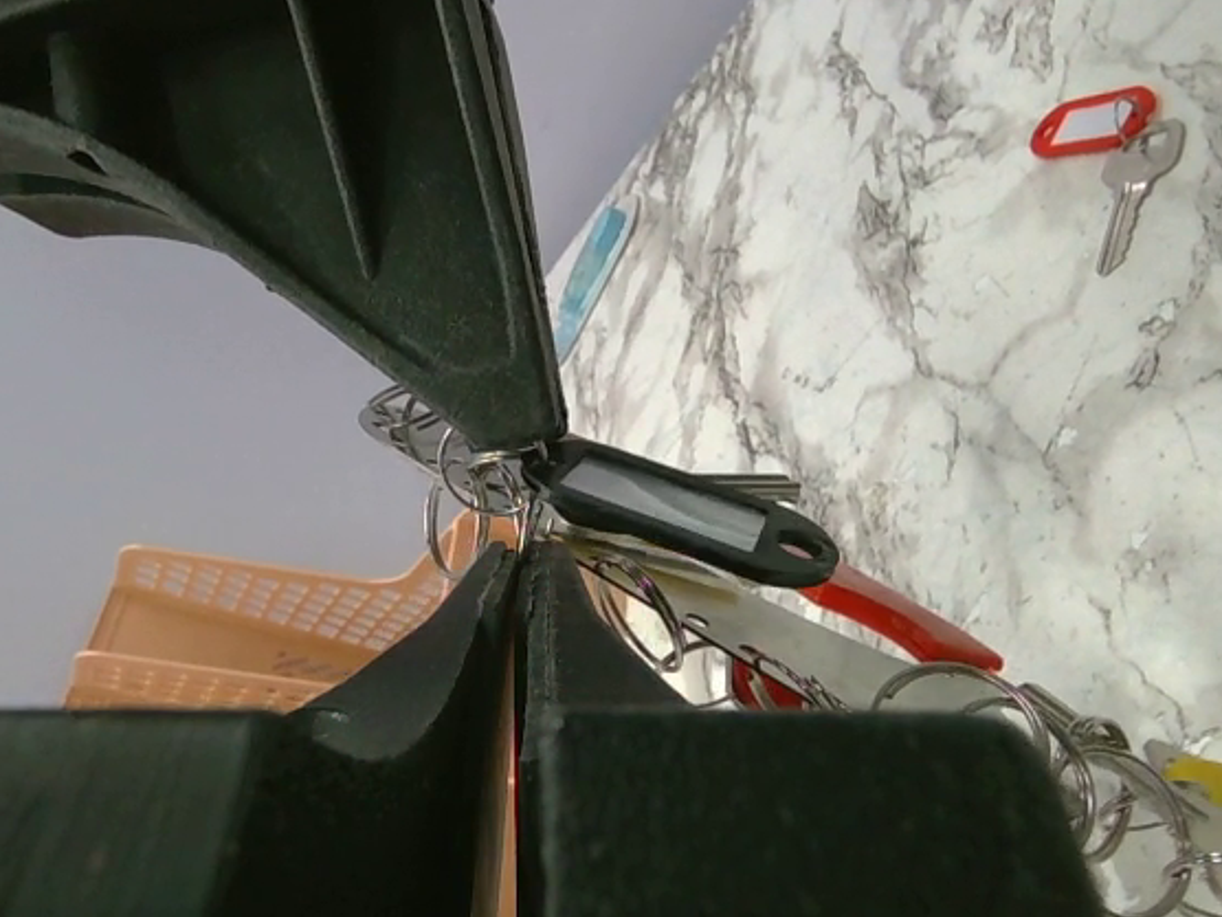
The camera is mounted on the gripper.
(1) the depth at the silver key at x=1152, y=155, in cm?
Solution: about 27.9 centimeters
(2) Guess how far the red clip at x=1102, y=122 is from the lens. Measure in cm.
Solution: about 30.0 centimeters
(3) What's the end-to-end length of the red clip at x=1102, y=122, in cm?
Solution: about 4.4 centimeters
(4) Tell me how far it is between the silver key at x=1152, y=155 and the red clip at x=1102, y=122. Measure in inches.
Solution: about 1.1 inches
